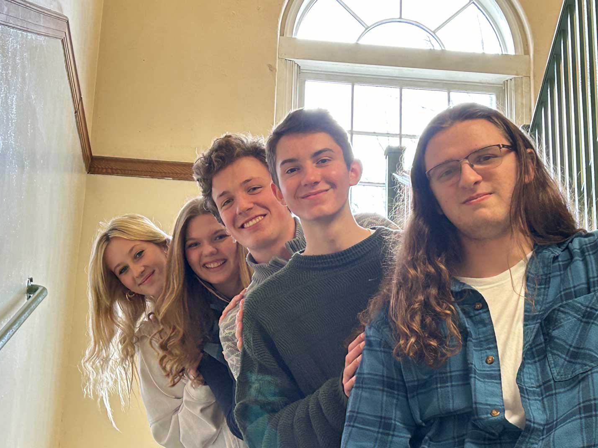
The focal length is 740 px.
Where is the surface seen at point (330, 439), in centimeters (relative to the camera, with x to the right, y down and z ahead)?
(7, 46, 156)

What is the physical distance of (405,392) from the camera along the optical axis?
141 centimetres

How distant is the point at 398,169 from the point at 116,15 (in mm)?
2348

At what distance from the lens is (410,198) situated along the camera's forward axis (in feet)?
5.47

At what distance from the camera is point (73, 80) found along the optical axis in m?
3.71

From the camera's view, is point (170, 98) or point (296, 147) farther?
point (170, 98)

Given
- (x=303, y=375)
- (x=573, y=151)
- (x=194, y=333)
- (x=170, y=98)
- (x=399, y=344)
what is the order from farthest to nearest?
1. (x=170, y=98)
2. (x=573, y=151)
3. (x=194, y=333)
4. (x=303, y=375)
5. (x=399, y=344)

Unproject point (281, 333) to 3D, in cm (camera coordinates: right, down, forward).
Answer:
(-4, 25, 169)

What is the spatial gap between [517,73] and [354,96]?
1144 mm

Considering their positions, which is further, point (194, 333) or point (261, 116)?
point (261, 116)

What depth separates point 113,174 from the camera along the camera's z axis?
4.61m

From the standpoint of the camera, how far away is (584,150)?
2.75 metres

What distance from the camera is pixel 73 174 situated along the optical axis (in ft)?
13.2

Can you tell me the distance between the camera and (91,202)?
456cm

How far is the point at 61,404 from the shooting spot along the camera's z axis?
4.27 metres

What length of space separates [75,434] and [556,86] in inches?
126

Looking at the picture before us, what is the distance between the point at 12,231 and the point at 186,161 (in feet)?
7.11

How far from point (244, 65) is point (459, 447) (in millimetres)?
3899

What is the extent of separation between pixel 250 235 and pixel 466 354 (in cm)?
75

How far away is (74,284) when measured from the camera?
14.3 ft

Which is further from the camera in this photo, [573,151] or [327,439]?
[573,151]

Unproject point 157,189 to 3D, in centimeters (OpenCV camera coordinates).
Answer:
(-87, -21, 460)

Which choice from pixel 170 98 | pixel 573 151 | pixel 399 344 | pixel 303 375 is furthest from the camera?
pixel 170 98
